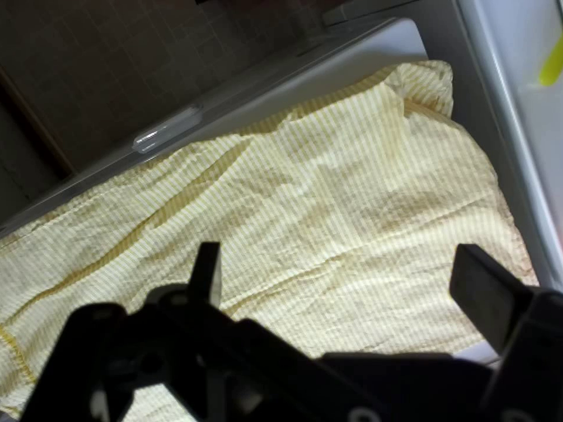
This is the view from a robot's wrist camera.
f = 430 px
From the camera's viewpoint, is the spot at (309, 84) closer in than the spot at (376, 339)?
yes

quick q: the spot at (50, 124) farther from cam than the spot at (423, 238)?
yes

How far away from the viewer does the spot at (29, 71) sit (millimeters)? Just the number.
1355

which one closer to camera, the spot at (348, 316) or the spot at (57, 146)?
spot at (348, 316)

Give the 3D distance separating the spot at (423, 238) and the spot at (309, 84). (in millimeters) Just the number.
249

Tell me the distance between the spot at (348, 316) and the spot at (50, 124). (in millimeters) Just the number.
1268

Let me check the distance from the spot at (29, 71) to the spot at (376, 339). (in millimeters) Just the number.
1361

